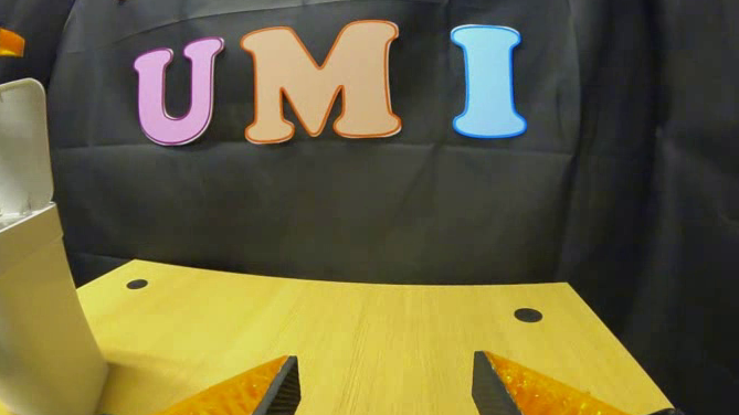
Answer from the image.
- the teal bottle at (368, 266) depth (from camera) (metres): Not found.
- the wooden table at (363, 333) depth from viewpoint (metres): 0.551
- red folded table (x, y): Not in frame.
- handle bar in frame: 0.
